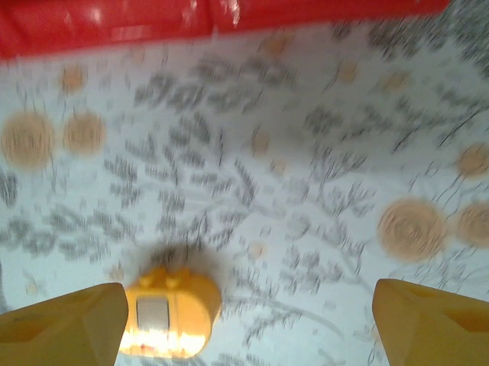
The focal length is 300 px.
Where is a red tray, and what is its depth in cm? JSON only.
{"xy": [233, 15], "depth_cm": 15.3}
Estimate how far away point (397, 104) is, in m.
0.18
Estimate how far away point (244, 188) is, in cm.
19.1
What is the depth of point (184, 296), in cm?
16.6
